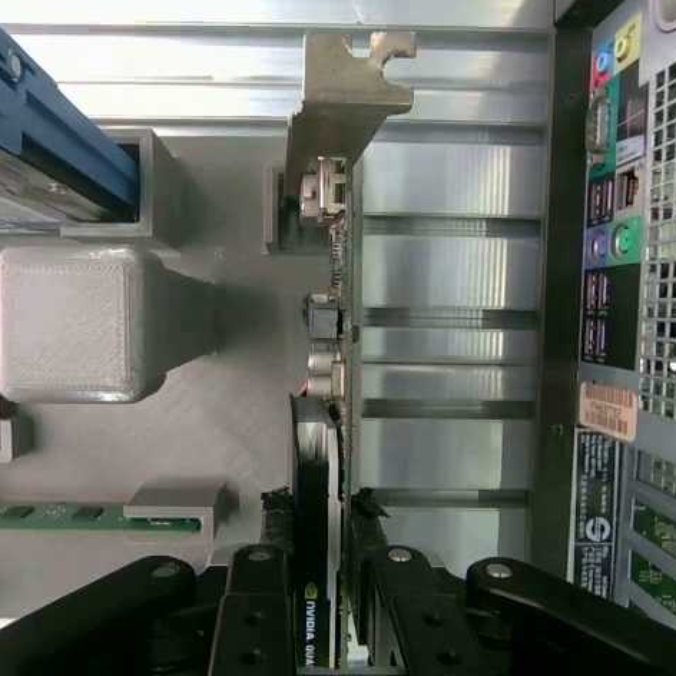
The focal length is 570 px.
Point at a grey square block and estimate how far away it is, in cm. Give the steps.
Location: (66, 320)
Edges: (104, 244), (104, 403)
Size in the image = 403 − 244 = 159 px
Real size ≈ 2.9 cm
Distance from the camera = focal length × real size / size in the image = 570 × 2.9 / 159 = 10.4 cm
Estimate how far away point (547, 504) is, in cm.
23.4
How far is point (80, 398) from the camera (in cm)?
10.2
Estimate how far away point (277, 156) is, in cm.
23.8
